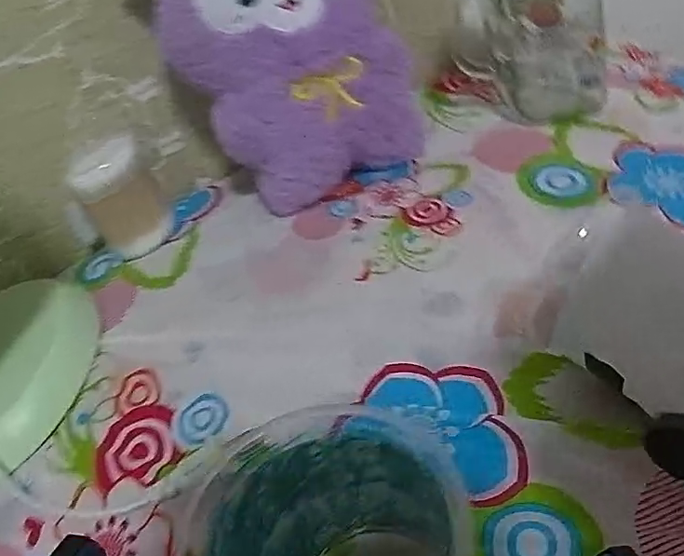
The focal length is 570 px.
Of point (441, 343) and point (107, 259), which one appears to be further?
point (107, 259)

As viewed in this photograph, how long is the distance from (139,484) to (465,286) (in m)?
0.18

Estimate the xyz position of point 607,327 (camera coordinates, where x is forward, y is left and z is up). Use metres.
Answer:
(0.178, -0.089, -0.014)

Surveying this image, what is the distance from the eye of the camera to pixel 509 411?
219 mm

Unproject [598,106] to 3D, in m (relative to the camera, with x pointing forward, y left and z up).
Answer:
(0.372, -0.182, 0.130)

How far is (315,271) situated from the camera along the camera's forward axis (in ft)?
1.04

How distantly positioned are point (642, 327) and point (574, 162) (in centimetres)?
19.4

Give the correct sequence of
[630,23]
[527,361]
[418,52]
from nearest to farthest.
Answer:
[527,361]
[418,52]
[630,23]

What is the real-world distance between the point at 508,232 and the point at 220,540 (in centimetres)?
22.1

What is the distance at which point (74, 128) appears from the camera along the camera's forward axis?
36.9cm

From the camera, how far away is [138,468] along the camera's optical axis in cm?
24.8

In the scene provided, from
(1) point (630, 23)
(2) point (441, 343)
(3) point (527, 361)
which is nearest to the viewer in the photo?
(3) point (527, 361)

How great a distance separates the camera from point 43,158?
367mm

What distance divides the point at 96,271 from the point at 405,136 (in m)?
0.24

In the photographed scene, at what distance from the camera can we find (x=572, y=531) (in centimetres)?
17.4

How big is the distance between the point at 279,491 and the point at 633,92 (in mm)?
396

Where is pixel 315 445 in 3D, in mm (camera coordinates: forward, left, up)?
(158, 7, -48)

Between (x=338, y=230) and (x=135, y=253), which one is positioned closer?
(x=338, y=230)

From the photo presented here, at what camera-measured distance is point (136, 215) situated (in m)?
0.38

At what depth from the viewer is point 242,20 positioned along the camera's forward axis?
1.015ft

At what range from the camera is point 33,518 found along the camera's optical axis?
9.49 inches

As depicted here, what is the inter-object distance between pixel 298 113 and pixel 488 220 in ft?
0.41

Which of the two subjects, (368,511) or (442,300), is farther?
(442,300)
